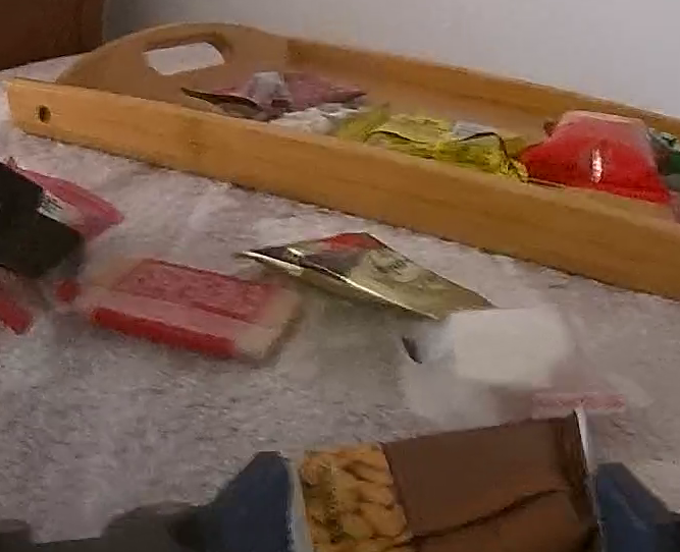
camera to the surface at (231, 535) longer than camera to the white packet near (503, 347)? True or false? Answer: False.
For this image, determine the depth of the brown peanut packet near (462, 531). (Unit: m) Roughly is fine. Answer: Roughly 0.12 meters.
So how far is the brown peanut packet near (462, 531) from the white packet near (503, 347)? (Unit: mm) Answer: Roughly 71 millimeters.
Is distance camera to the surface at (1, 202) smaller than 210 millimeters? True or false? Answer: True.
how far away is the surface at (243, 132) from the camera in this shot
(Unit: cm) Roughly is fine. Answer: Roughly 30 centimeters.
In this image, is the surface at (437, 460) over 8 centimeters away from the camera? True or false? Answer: True.
